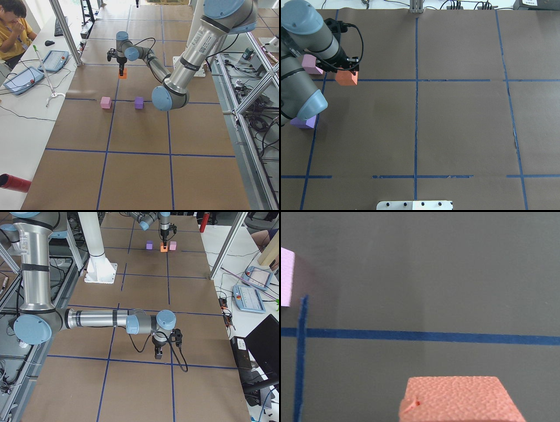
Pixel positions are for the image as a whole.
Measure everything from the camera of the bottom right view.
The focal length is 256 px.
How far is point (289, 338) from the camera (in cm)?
26.9
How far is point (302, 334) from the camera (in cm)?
27.0
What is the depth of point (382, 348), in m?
0.270
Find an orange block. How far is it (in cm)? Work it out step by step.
Pixel: (460, 401)
Endpoints: (402, 400), (512, 400)
Size in pixels = 512 - 402 = 110 px
True size ~ 4.8 cm
Distance = focal length * true size / size in pixels = 256 * 4.8 / 110 = 11.2 cm
